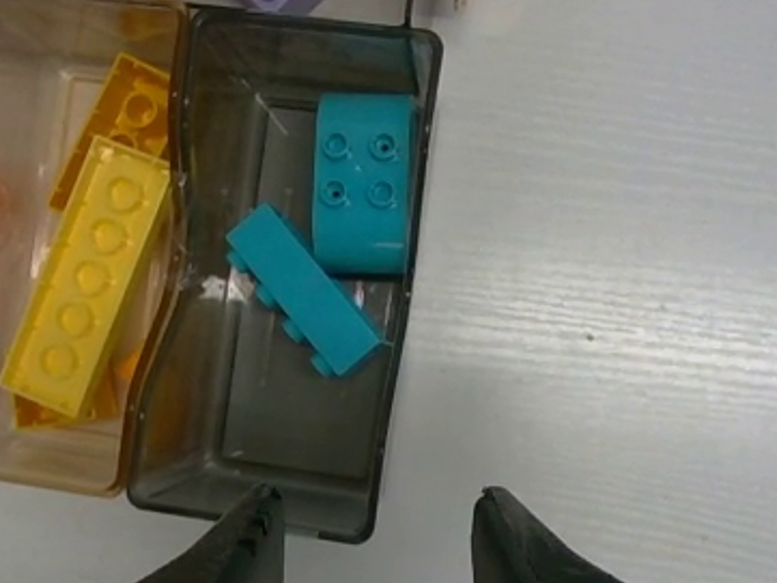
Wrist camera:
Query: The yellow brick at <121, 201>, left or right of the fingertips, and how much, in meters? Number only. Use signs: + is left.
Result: 0.091
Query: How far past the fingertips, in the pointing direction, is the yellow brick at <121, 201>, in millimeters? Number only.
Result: 165
